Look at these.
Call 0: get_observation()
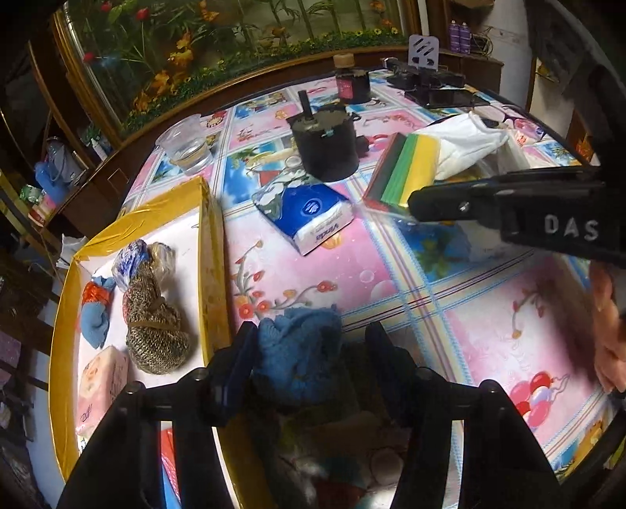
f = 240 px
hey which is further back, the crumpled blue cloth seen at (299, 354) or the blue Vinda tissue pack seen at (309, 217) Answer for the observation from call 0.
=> the blue Vinda tissue pack
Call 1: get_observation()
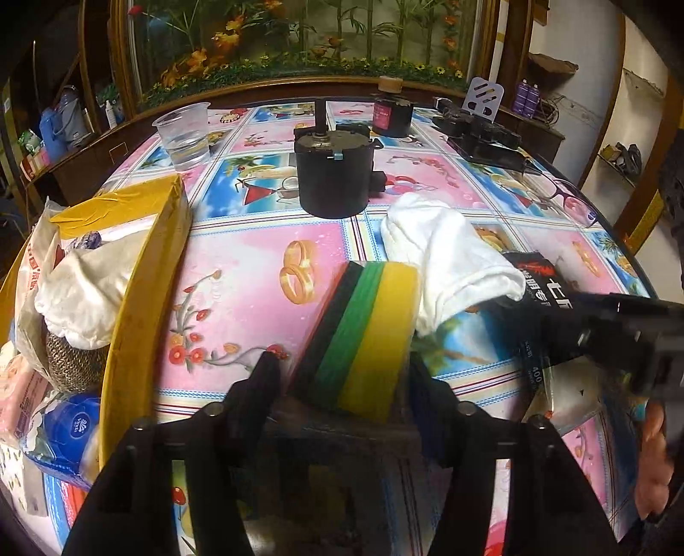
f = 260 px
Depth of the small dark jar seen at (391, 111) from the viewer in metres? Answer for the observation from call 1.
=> about 0.302 meters
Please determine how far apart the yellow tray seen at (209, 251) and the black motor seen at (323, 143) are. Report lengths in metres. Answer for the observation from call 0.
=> about 0.130 meters
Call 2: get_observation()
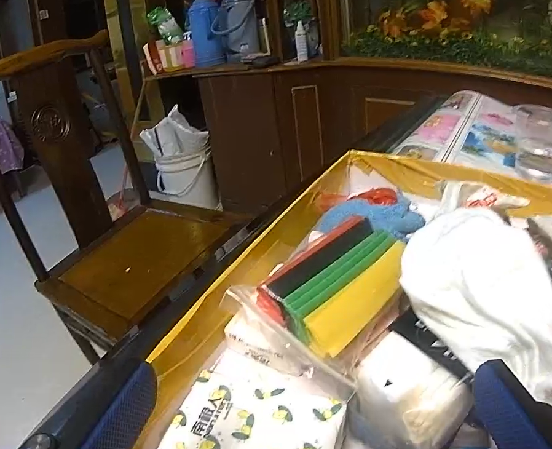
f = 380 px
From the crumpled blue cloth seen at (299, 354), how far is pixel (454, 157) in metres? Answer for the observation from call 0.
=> about 0.212 meters
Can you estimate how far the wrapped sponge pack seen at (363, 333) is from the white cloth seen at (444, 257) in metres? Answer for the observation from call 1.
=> about 0.068 meters
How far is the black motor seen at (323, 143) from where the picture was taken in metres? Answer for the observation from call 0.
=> about 0.190 meters
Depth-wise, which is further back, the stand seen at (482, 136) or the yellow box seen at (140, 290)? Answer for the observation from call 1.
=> the stand
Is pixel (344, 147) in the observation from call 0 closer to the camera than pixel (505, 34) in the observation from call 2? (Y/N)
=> Y
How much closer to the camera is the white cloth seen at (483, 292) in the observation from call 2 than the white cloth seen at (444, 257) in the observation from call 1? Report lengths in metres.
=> 0.023 meters
